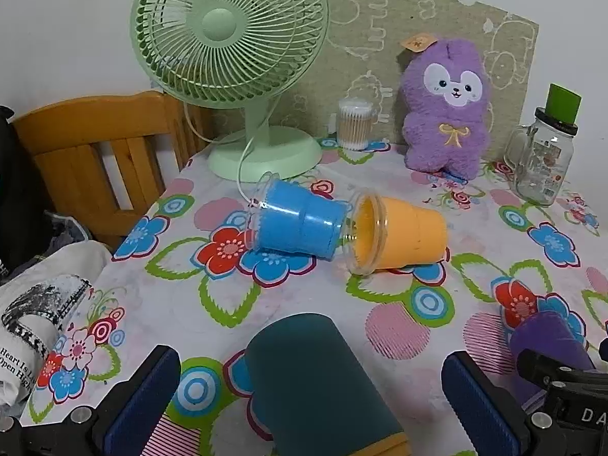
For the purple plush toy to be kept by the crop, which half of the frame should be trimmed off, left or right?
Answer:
left
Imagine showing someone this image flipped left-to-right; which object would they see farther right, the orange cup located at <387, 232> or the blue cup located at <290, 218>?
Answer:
the blue cup
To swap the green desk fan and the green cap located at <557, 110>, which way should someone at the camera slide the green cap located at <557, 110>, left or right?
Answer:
left
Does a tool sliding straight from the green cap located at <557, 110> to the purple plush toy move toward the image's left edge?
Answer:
yes
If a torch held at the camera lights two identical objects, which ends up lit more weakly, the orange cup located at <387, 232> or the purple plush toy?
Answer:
the purple plush toy
